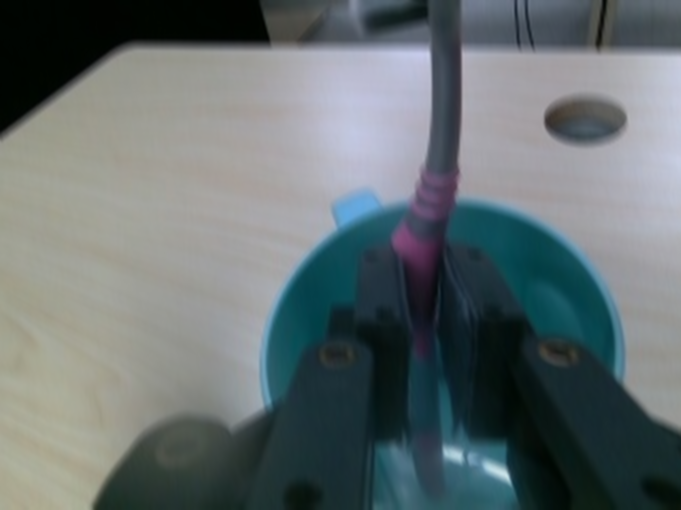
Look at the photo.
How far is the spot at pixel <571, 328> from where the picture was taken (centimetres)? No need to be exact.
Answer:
roughly 13 cm
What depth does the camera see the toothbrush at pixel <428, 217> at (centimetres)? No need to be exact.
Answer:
roughly 9 cm
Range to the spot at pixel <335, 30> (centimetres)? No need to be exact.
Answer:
roughly 198 cm
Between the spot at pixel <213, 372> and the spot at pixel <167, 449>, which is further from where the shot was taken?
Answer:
the spot at pixel <213, 372>
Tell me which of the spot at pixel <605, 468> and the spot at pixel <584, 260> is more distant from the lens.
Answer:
the spot at pixel <584, 260>
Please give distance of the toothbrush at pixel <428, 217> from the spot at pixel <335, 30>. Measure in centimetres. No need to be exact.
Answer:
roughly 212 cm
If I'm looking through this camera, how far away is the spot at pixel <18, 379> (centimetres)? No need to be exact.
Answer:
roughly 28 cm
